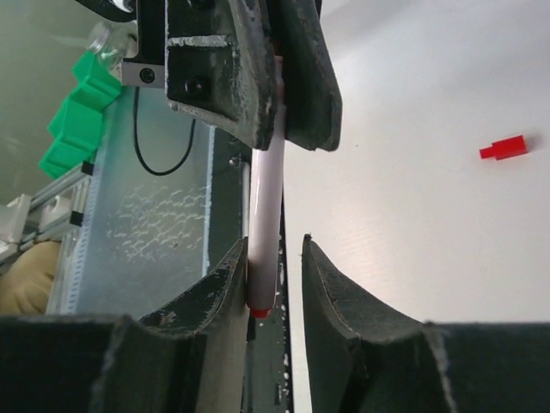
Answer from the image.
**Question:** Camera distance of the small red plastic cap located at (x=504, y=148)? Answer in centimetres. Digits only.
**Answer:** 30.2

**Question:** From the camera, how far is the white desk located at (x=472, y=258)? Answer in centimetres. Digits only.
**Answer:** 29.8

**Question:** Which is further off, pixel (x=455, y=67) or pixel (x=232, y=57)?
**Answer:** pixel (x=455, y=67)

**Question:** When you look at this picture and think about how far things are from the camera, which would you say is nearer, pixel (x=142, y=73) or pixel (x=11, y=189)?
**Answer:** pixel (x=142, y=73)

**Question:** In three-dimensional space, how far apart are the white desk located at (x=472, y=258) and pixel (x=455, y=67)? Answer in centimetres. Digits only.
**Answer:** 19.5

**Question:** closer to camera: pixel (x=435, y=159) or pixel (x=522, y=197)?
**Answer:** pixel (x=522, y=197)

